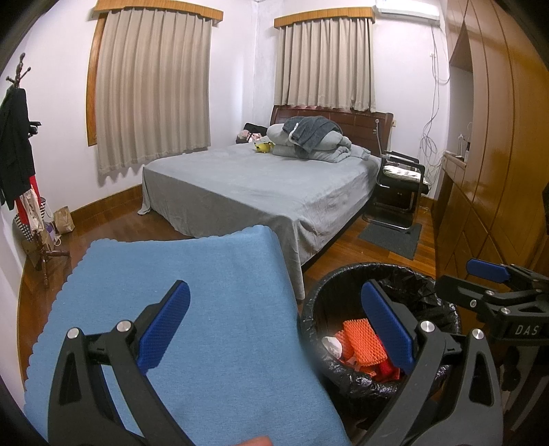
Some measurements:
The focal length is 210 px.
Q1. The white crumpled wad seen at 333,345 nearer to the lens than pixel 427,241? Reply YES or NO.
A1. YES.

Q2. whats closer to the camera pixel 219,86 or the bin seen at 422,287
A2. The bin seen at 422,287.

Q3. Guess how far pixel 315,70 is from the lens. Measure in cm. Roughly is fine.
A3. 233 centimetres.

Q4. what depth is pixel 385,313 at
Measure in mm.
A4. 84 millimetres.

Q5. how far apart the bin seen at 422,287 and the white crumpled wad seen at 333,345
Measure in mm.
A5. 251 millimetres.

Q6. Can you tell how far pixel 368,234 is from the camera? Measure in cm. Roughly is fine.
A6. 163 centimetres.

